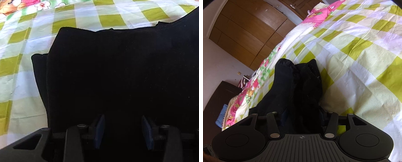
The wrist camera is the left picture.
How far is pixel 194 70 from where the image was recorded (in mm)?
182

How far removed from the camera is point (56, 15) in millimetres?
400

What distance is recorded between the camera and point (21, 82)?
237mm

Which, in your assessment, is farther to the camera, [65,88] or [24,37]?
[24,37]

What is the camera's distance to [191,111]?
0.481ft

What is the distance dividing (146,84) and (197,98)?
60mm

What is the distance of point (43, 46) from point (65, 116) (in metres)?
0.19

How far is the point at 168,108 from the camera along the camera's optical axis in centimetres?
15.6

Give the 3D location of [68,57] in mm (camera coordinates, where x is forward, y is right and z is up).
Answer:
(208, -39, 29)

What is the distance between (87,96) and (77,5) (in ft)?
1.14

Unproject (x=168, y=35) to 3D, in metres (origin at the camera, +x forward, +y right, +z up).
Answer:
(0.241, 0.108, 0.073)

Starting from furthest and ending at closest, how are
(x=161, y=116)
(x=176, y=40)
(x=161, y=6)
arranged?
(x=161, y=6)
(x=176, y=40)
(x=161, y=116)

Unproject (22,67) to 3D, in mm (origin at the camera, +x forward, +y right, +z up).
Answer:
(262, -132, 22)

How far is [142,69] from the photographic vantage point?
0.20 metres

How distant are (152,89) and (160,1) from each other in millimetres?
351

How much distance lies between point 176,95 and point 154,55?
0.07m

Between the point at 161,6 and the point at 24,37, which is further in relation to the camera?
the point at 161,6

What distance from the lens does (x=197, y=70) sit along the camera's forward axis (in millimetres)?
181

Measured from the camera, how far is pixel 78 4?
442mm

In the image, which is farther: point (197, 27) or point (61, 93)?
point (197, 27)

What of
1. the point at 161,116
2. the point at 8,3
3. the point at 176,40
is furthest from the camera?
the point at 8,3

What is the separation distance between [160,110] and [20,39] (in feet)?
1.05

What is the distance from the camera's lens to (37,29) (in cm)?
35.8
